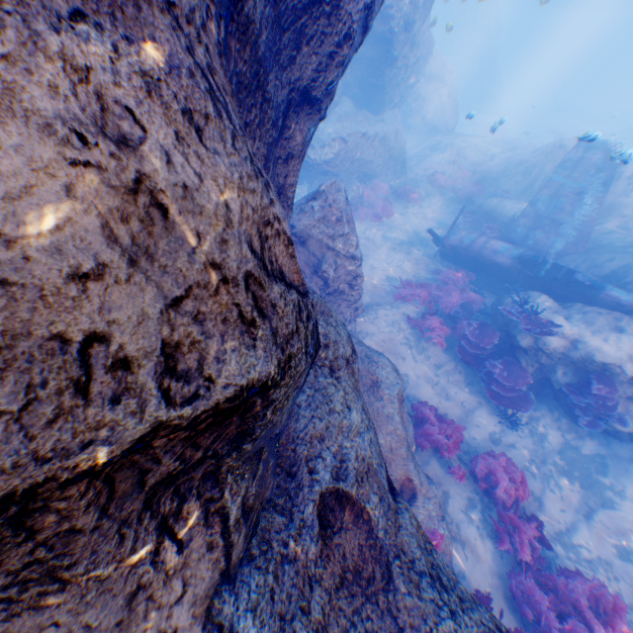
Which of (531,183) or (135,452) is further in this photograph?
(531,183)

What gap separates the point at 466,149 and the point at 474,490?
2015 centimetres

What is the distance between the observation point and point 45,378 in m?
1.20

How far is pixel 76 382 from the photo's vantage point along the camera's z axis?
1.24 metres

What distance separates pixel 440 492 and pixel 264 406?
6650 mm

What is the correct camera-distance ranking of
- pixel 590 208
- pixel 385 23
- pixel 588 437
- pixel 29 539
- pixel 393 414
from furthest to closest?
pixel 385 23
pixel 590 208
pixel 588 437
pixel 393 414
pixel 29 539

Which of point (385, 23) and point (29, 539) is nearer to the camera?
point (29, 539)

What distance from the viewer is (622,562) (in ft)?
22.5

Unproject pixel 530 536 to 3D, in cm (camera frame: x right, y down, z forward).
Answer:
(435, 447, 643)

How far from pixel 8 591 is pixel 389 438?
217 inches

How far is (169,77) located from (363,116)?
708 inches

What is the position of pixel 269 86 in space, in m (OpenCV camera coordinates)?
(-0.53, -2.61, 3.59)

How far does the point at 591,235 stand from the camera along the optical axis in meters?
12.5

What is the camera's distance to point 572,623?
17.3ft

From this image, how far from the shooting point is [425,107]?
23.9m

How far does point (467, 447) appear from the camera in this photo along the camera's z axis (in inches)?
328

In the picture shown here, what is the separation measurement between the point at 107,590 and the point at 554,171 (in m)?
17.6

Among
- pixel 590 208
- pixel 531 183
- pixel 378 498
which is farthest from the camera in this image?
pixel 531 183

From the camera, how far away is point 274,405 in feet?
6.32

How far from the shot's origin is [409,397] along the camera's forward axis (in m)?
9.19

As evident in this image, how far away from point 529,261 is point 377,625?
1168 cm

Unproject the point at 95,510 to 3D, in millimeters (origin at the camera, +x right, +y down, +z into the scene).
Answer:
(-1029, 905, 1474)

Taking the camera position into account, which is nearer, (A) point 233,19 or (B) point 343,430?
(A) point 233,19
